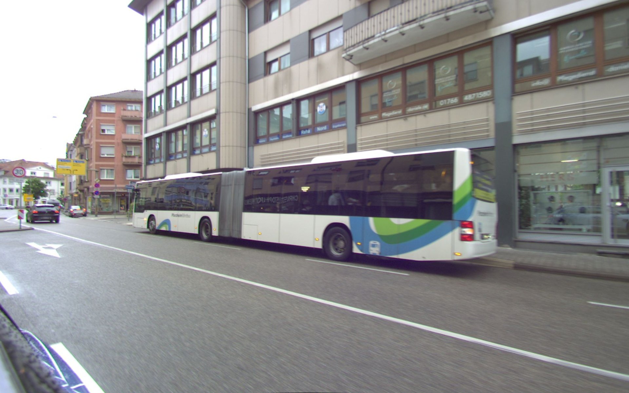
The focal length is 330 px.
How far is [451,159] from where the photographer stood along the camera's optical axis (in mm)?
7010

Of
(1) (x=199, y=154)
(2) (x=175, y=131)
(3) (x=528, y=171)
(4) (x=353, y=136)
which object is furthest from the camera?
(2) (x=175, y=131)

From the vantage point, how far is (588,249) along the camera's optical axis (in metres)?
9.28

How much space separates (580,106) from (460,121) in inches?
129

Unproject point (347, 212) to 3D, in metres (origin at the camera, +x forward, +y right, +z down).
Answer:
(8.65, 0.99, 0.43)

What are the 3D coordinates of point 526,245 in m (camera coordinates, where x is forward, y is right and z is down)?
(10.28, 6.84, 1.54)

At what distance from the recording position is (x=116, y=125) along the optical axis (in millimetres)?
48093

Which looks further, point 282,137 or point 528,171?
point 282,137

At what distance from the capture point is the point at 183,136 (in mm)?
23160

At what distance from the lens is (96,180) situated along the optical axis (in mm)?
47521

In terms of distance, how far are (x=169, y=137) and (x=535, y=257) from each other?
23774 millimetres

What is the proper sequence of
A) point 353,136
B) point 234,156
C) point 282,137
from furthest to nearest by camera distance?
point 234,156 → point 282,137 → point 353,136

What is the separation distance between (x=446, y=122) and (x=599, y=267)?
20.7 ft

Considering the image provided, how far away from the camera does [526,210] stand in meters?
10.8

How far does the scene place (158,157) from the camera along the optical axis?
28815 mm

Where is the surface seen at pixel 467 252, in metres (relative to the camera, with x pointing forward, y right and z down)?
(6.69, 3.23, 1.14)

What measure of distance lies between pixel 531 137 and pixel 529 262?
4.22 metres

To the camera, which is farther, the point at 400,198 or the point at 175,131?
the point at 175,131

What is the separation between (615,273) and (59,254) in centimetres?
1417

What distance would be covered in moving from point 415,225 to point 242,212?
256 inches

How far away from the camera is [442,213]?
6938 mm

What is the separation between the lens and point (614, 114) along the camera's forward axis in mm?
8964

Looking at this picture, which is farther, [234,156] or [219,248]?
[234,156]
